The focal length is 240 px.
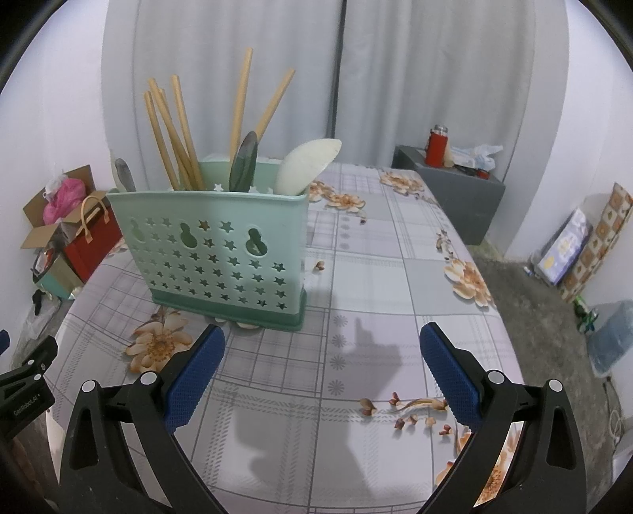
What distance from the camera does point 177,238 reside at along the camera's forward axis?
0.168 m

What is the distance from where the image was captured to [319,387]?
188 mm

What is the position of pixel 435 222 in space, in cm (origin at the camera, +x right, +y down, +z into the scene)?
(20.5, -6.9, 40.8)

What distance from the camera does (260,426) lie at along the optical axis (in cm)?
15.6

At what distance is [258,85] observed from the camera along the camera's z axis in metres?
0.750

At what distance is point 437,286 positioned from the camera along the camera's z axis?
0.284m

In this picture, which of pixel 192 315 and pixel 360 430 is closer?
pixel 360 430

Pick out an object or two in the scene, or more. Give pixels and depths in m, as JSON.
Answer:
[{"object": "floral tablecloth", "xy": [376, 276], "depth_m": 0.293}, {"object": "pale rice paddle", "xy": [306, 162], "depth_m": 0.136}, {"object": "dark spoon", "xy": [243, 159], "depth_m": 0.151}, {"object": "grey cabinet", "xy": [459, 194], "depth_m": 0.946}]

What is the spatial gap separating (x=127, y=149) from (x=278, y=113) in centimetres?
75.6

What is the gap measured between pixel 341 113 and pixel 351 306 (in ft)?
2.835

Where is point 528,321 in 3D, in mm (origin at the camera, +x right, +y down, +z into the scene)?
(947, 281, 799)

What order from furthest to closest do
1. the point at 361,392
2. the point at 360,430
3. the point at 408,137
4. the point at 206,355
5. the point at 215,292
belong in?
the point at 408,137, the point at 215,292, the point at 361,392, the point at 360,430, the point at 206,355

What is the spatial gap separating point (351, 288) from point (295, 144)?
2.764ft

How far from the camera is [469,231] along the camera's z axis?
42.85 inches

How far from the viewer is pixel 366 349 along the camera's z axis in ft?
0.716

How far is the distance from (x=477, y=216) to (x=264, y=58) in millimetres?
1187

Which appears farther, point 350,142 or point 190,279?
point 350,142

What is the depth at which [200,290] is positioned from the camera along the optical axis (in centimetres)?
20.7
